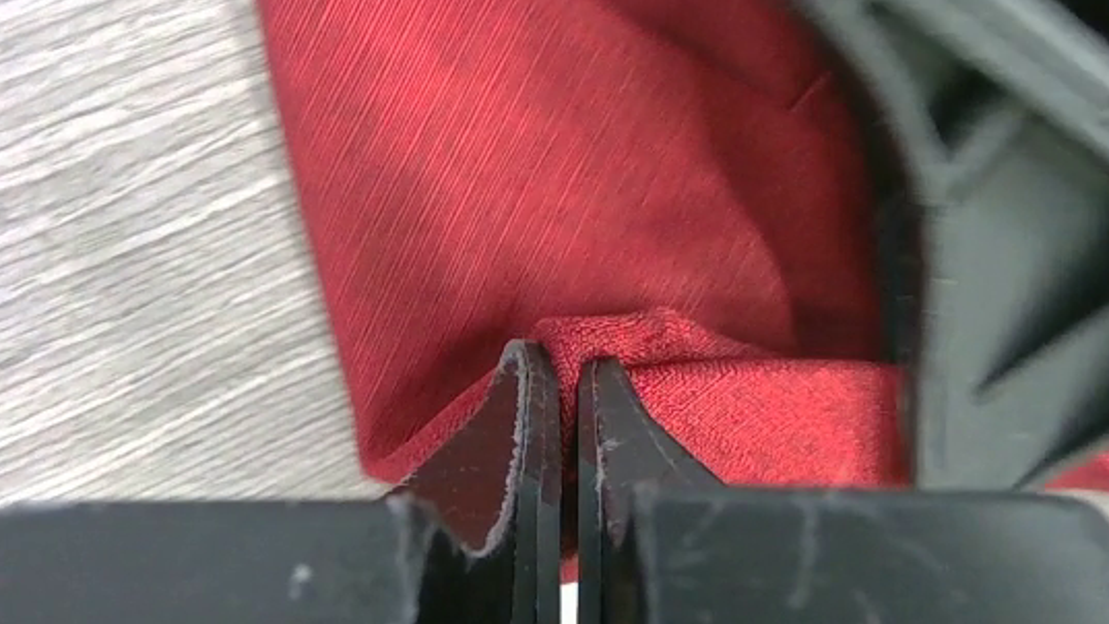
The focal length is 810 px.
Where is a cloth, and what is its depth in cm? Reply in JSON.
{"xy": [566, 139], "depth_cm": 16.7}
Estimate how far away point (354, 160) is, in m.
0.163
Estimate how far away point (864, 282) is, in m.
0.183
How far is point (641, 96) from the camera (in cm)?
17.0
